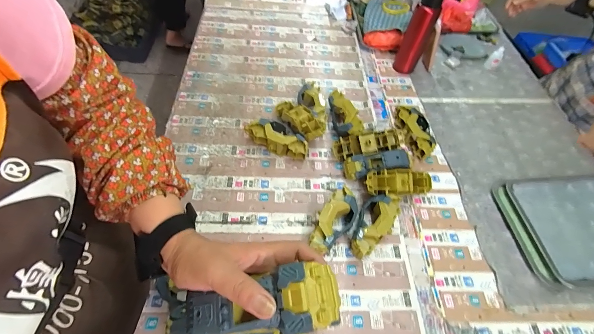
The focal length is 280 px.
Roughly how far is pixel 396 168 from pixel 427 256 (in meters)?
0.206

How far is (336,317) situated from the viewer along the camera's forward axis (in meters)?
0.258

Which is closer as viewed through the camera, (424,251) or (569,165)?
(424,251)

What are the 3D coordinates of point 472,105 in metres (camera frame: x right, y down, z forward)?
(0.562, -0.196, 0.913)

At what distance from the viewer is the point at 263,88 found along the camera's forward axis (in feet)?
2.917

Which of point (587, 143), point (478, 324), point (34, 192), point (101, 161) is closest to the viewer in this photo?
point (34, 192)

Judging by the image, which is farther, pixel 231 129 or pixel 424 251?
pixel 231 129

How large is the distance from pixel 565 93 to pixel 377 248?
932mm

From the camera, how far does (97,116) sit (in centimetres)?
30.0

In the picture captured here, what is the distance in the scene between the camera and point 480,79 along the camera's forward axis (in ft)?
3.301

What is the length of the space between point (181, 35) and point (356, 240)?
2103 millimetres

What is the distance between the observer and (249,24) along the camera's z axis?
3.580 ft

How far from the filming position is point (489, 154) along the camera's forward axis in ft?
2.600

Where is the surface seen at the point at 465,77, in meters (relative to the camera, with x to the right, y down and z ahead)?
(0.618, -0.328, 1.043)

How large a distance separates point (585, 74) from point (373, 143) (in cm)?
80.8

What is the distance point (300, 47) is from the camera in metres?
1.038

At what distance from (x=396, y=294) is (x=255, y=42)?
91.7cm

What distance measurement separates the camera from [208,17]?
1.090m

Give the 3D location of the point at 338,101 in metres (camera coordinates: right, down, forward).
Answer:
(0.115, -0.182, 0.795)

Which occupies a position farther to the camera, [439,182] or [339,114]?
[339,114]

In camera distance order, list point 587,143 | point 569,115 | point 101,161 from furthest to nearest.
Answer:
point 569,115 > point 587,143 > point 101,161

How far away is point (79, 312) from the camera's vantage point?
27.9cm

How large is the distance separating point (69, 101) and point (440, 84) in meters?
1.018
